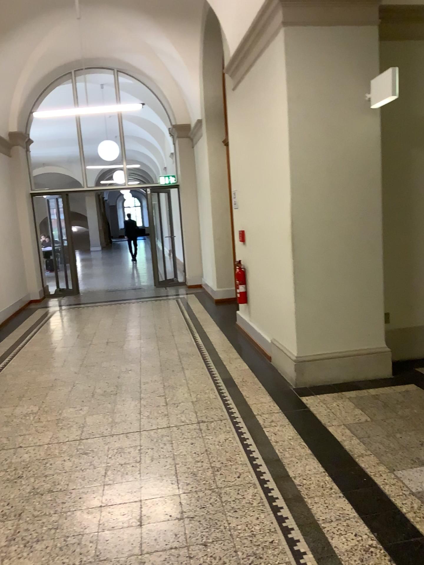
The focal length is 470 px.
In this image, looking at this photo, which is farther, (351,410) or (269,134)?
(269,134)

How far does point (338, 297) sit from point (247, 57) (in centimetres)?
237

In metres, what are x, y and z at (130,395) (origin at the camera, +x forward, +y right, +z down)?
(3.87, -0.68, 0.94)

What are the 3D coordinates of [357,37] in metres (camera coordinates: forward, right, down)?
(3.60, 1.11, -1.87)

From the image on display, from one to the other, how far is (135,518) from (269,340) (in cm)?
247

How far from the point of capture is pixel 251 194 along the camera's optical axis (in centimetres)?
483

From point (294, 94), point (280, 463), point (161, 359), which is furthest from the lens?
point (161, 359)

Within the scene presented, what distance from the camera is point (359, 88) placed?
143 inches

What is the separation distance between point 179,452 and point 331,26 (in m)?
3.25

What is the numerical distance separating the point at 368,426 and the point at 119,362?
8.63 ft

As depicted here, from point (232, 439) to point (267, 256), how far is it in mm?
1943

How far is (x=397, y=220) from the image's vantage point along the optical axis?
4.12 m

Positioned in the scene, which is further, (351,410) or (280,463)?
(351,410)

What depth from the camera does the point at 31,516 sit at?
2.35 m

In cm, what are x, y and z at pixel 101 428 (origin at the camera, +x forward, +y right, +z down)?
(328, -78, 103)

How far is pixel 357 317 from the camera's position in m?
3.88

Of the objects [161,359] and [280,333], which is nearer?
[280,333]

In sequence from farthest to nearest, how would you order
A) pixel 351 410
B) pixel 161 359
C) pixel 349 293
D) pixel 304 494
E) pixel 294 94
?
1. pixel 161 359
2. pixel 349 293
3. pixel 294 94
4. pixel 351 410
5. pixel 304 494

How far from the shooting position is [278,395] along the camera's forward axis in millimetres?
3650

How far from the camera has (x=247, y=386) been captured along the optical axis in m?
3.86

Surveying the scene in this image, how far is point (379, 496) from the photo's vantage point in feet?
7.52

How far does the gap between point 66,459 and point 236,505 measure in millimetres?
1170

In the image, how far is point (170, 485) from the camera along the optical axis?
8.27ft
